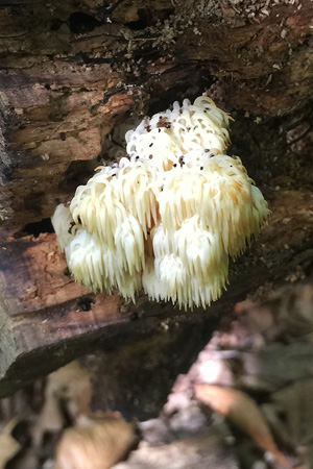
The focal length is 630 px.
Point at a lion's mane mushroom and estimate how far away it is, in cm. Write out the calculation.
Pixel: (165, 211)
Edges: (90, 286), (227, 115)
Size in the image = sqrt((227 - 90)^2 + (286 - 115)^2) = 219 px
Real size ≈ 13.1 cm
Distance from the camera = focal length * real size / size in the image = 630 * 13.1 / 219 = 37.7 cm
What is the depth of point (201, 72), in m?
0.406
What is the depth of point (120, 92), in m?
0.390
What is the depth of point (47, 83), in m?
0.373
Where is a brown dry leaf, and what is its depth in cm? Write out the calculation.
Pixel: (65, 394)
Edges: (35, 445), (81, 368)
Size in the image = sqrt((81 - 35)^2 + (445 - 368)^2) = 90 px
Real size ≈ 8.0 cm
Distance from the camera = focal length * real size / size in the image = 630 * 8.0 / 90 = 56.0 cm
